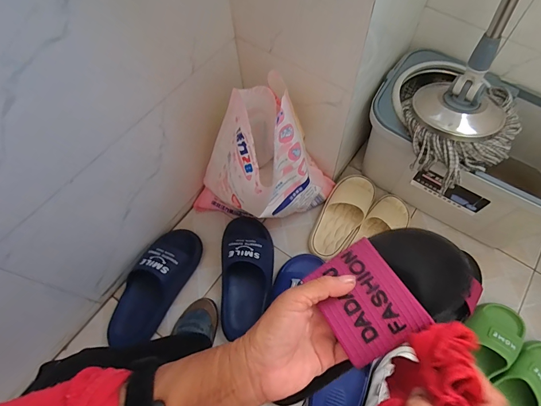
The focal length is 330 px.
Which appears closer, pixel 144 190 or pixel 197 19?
pixel 197 19

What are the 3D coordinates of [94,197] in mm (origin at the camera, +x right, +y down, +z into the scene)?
(-296, -10, 584)

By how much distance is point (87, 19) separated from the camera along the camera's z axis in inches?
16.76

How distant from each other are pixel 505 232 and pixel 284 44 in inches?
26.54

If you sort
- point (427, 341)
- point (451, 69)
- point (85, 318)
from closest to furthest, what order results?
1. point (427, 341)
2. point (451, 69)
3. point (85, 318)

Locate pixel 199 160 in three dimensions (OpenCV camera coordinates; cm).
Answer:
(-15.8, -9.6, 76.3)

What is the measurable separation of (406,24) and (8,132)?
697 millimetres

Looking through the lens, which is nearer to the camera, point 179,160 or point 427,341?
point 427,341

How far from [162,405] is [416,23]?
2.702 feet

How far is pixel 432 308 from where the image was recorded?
279 millimetres

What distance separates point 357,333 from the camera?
0.897ft

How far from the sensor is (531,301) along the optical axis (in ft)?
2.36

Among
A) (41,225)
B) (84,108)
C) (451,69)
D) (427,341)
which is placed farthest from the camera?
(451,69)

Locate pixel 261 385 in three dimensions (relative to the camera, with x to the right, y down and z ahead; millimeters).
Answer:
(-6, 139, 253)

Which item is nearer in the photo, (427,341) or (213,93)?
(427,341)

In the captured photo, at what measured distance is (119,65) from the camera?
0.49m

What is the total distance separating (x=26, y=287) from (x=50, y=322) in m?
0.12

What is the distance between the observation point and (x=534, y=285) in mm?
732

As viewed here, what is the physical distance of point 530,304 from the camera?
717 millimetres

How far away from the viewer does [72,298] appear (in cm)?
67.9

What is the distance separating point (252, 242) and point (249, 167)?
254mm

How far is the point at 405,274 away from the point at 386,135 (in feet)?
1.56

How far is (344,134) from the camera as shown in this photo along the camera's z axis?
0.69 metres
